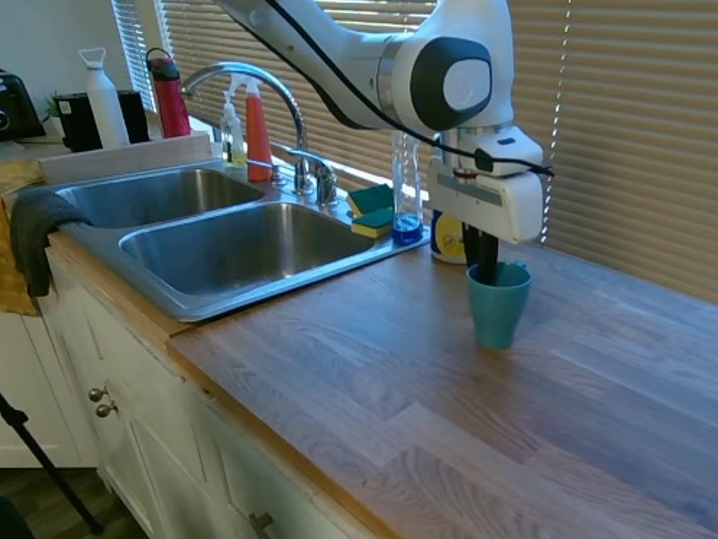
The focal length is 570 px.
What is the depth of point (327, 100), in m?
0.613
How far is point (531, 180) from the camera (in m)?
0.618
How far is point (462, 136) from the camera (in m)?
0.629
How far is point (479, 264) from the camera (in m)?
0.735
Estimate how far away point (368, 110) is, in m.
0.587
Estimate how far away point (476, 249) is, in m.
0.730
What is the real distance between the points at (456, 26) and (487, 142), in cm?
11.8
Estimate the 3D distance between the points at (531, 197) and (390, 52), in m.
0.207
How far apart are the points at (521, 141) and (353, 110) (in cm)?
18.5
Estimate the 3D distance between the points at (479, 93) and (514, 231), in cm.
14.7
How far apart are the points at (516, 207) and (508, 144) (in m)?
0.070
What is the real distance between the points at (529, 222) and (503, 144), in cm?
8.9
